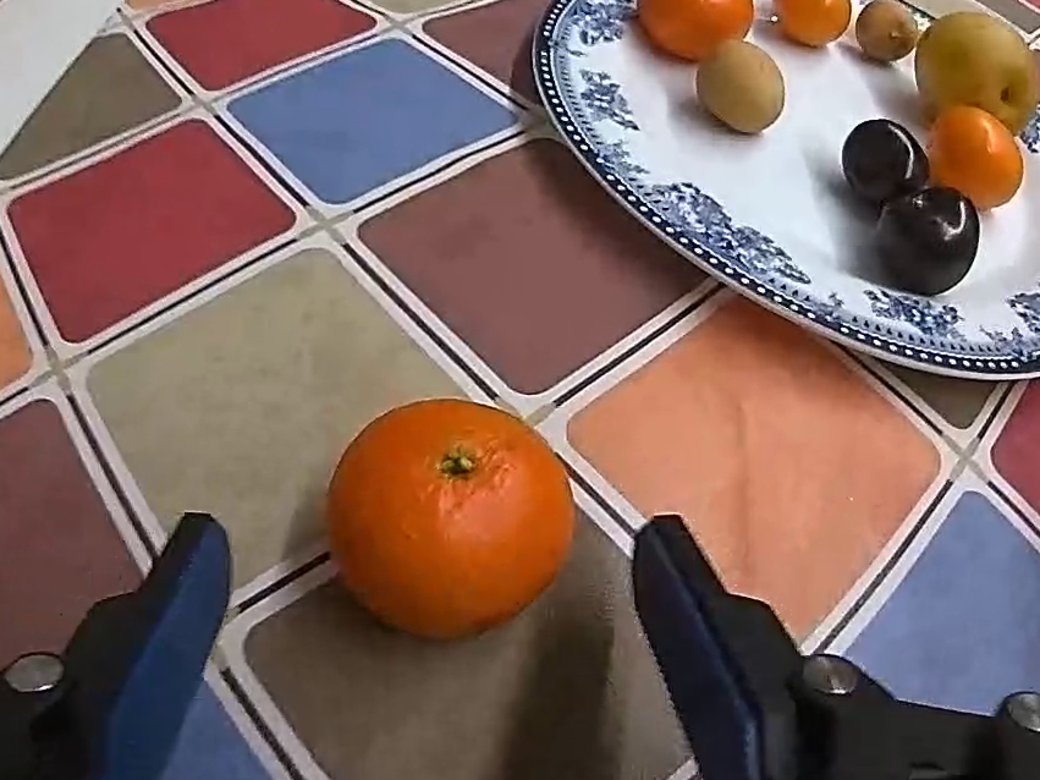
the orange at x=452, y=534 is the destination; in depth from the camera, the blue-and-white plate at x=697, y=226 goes closer
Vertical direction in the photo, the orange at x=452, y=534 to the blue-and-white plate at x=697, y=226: up.
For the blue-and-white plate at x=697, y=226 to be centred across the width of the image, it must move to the left.
